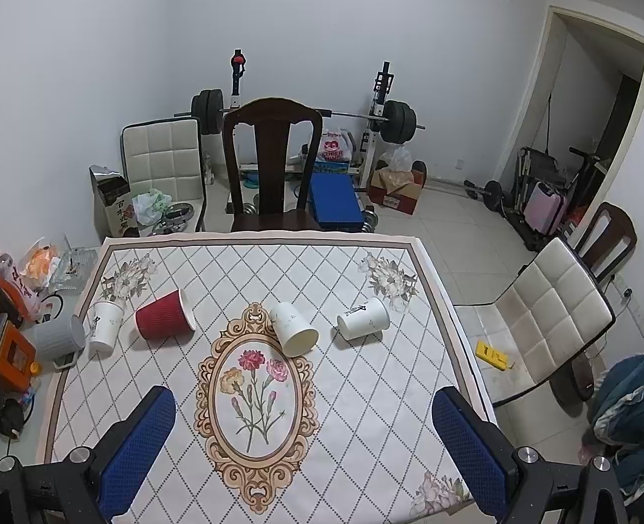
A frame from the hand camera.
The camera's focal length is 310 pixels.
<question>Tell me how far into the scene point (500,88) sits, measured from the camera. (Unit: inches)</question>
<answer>Approx. 83.2 inches.</answer>
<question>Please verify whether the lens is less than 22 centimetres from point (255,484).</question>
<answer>No.</answer>
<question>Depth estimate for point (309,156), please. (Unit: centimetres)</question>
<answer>Approx. 132.6 centimetres.</answer>
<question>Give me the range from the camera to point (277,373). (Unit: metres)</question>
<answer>Approx. 0.531 metres.</answer>
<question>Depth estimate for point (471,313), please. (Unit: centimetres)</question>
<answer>Approx. 110.4 centimetres.</answer>
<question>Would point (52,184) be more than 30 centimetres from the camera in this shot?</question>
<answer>Yes.</answer>
